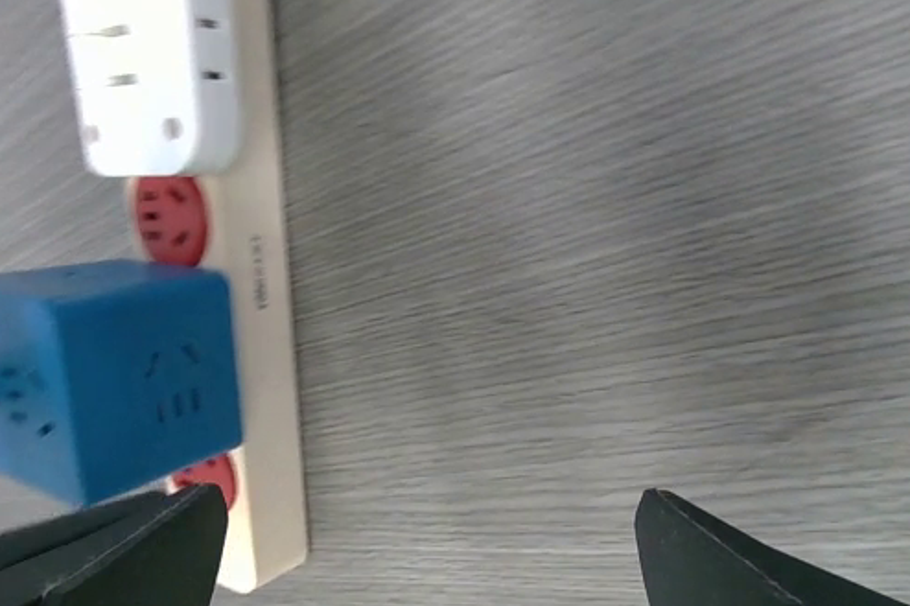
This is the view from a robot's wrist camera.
Query: To get the blue cube at column 102, row 358 onto the white plug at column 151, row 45, is the required image direction down or up?
A) up
B) down
Result: A
Query: Which way along the image's horizontal axis does the blue cube at column 102, row 358 need to go to meet the beige power strip? Choose left or right.
A) left
B) right
Result: B
Query: Which horizontal direction should the white plug be moved so that it is in the centre of the image, not off to one side?
A) right
B) left
Result: A
Query: Toward the blue cube at column 102, row 358, does the beige power strip need to move up or down in the image?
A) down
B) up
Result: B
Query: Is a 0.06 metres forward movement of the gripper going to overshoot the white plug with the fingertips?
A) No
B) Yes
Result: A
